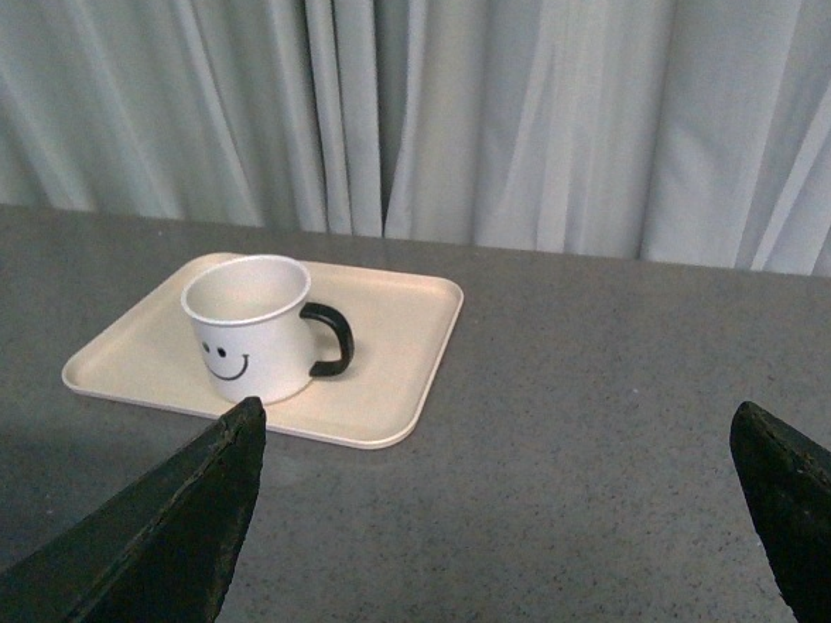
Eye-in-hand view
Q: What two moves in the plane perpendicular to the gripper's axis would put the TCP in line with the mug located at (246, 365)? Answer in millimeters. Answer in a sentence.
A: In the tool frame, pointing the fingers straight at the mug located at (246, 365) calls for a shift of 161 millimeters to the left and 185 millimeters down.
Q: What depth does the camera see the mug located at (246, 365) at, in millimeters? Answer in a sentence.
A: The range from the camera to the mug located at (246, 365) is 414 millimeters.
